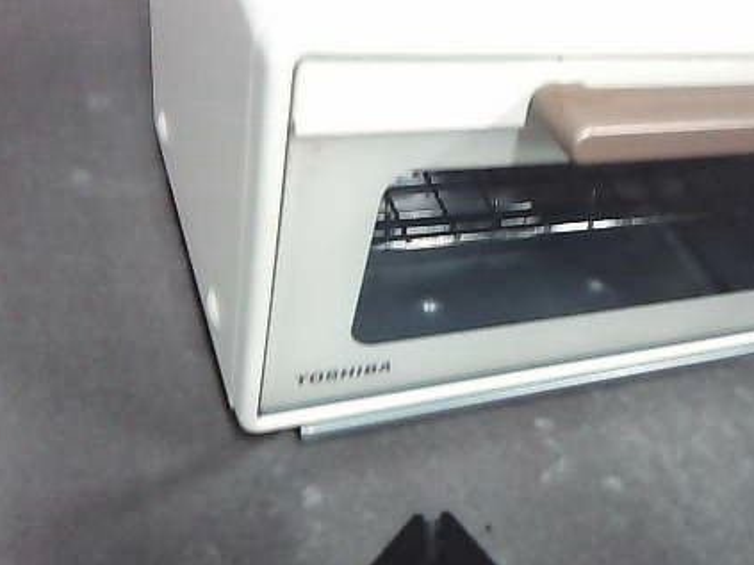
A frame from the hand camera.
Question: Estimate depth: the handle at (605,125). (in cm)
Answer: 23.8 cm.

Question: the move, not forward, that aims the claw at the handle at (605,125) (cm)?
Answer: 4.9 cm to the right; 4.7 cm up.

